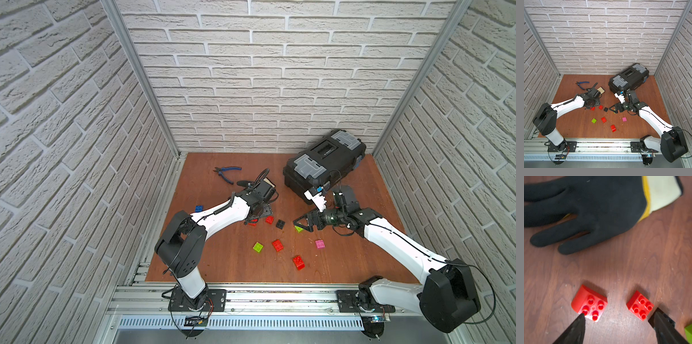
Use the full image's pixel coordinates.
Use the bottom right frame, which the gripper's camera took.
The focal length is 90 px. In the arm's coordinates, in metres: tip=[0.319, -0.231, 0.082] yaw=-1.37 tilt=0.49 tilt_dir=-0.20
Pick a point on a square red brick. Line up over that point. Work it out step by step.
Square red brick: at (640, 307)
Going straight down, the gripper lands at: (612, 292)
Error right in the picture ~ 0.043 m
Error up in the picture ~ -0.019 m
Picture right, in the arm's axes = (cos(yaw), sin(yaw)) = (cos(-1.37), sin(-1.37)) = (0.199, -0.980)
Picture up, in the arm's axes = (-sin(yaw), cos(yaw)) = (0.980, 0.199)
Move = error right * picture right + error up * picture up = 0.043 * (0.199, -0.980) + (-0.019) * (0.980, 0.199) = (-0.010, -0.046) m
Goal = tip + move = (0.319, -0.231) + (-0.010, -0.046) = (0.309, -0.277) m
Length of the move = sqrt((-0.010)**2 + (-0.046)**2) = 0.047 m
Already lined up (within 0.02 m)? 0.047 >= 0.02, so no
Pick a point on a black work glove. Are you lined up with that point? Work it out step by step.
Black work glove: at (597, 209)
Going straight down, the gripper lands at: (612, 292)
Error right in the picture ~ -0.023 m
Error up in the picture ~ 0.122 m
Picture right, in the arm's axes = (cos(yaw), sin(yaw)) = (cos(-1.37), sin(-1.37)) = (0.199, -0.980)
Picture up, in the arm's axes = (-sin(yaw), cos(yaw)) = (0.980, 0.199)
Move = error right * picture right + error up * picture up = -0.023 * (0.199, -0.980) + 0.122 * (0.980, 0.199) = (0.115, 0.047) m
Goal = tip + move = (0.319, -0.231) + (0.115, 0.047) = (0.434, -0.184) m
Length of the move = sqrt(0.115**2 + 0.047**2) = 0.124 m
Lined up (within 0.02 m)? 0.124 >= 0.02, so no
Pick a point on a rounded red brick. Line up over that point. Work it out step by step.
Rounded red brick: at (590, 304)
Going straight down, the gripper lands at: (612, 292)
Error right in the picture ~ -0.034 m
Error up in the picture ~ -0.005 m
Picture right, in the arm's axes = (cos(yaw), sin(yaw)) = (cos(-1.37), sin(-1.37)) = (0.199, -0.980)
Picture up, in the arm's axes = (-sin(yaw), cos(yaw)) = (0.980, 0.199)
Move = error right * picture right + error up * picture up = -0.034 * (0.199, -0.980) + (-0.005) * (0.980, 0.199) = (-0.012, 0.032) m
Goal = tip + move = (0.319, -0.231) + (-0.012, 0.032) = (0.307, -0.199) m
Length of the move = sqrt((-0.012)**2 + 0.032**2) = 0.034 m
Already lined up (within 0.02 m)? 0.034 >= 0.02, so no
